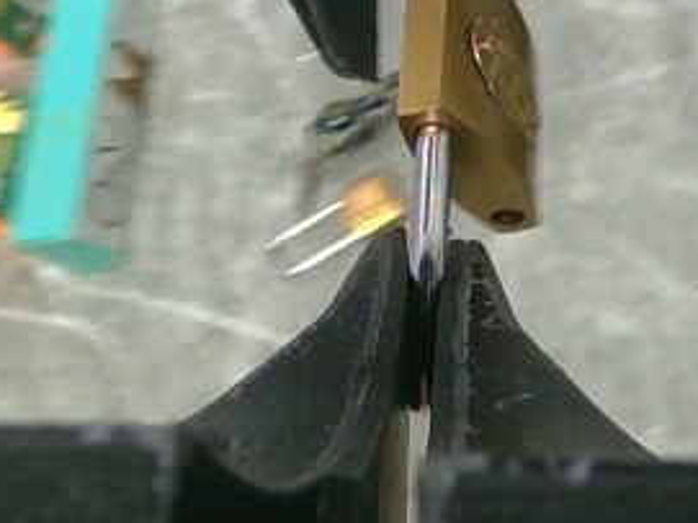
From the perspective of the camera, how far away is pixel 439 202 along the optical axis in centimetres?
13.1

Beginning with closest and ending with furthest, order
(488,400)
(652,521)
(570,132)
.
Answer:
1. (652,521)
2. (488,400)
3. (570,132)

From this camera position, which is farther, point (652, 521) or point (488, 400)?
point (488, 400)

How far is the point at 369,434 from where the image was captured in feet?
0.265

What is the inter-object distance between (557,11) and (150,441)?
1.692 ft

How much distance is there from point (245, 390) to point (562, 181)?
1.365 ft

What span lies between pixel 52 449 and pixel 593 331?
443 millimetres

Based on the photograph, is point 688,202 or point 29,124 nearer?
point 688,202

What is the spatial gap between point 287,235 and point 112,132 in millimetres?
119

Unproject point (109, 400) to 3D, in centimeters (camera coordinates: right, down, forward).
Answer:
(-12.1, 7.0, 55.0)

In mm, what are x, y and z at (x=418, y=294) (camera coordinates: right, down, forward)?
(9, 4, 122)

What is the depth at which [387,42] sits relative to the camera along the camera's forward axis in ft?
1.820

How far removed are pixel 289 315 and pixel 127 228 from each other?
116 millimetres

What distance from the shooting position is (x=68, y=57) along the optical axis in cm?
57.6

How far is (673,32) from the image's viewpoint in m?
0.492

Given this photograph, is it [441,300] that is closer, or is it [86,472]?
[86,472]

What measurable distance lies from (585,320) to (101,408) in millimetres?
254

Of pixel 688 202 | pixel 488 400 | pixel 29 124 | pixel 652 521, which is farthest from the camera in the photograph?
pixel 29 124

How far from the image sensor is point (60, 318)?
22.83 inches

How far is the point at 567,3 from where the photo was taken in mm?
521

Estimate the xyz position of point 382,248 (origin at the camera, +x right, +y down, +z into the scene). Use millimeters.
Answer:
(5, -2, 137)

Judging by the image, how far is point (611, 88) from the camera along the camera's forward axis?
1.627ft

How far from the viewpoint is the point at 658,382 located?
443 mm
